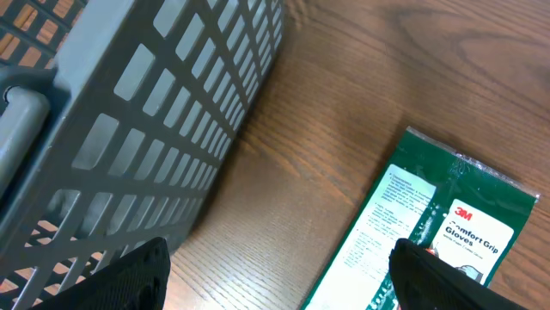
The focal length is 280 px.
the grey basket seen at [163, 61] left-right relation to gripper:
Left.
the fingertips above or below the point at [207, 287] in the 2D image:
Above.
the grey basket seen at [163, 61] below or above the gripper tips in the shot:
Above.
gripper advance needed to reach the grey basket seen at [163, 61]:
92mm.
